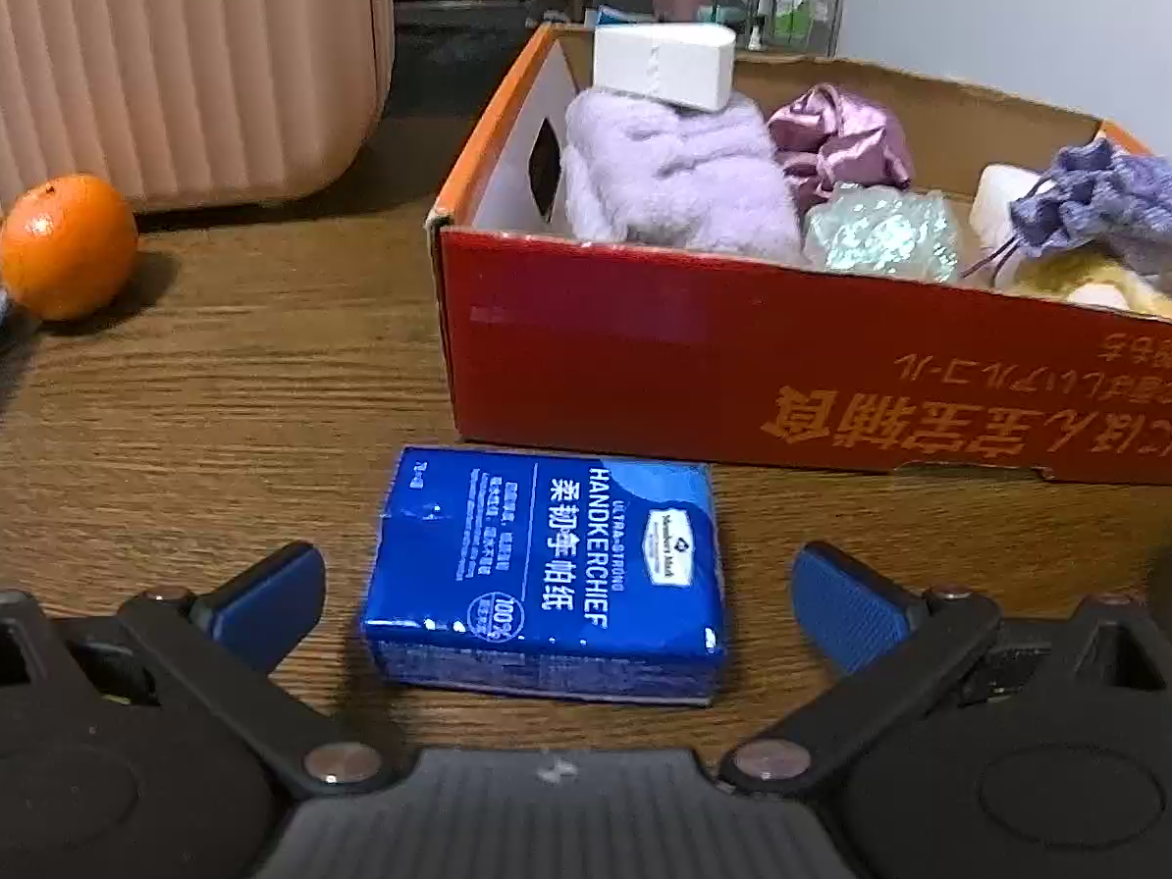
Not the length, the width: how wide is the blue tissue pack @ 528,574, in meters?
roughly 0.072 meters

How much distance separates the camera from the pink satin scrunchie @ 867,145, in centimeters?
roughly 25.7 centimeters

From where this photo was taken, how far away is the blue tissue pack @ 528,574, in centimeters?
roughly 14.5 centimeters

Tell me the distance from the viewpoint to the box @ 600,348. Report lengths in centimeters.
roughly 18.0 centimeters

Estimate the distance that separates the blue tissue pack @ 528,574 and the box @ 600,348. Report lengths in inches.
roughly 2.4 inches

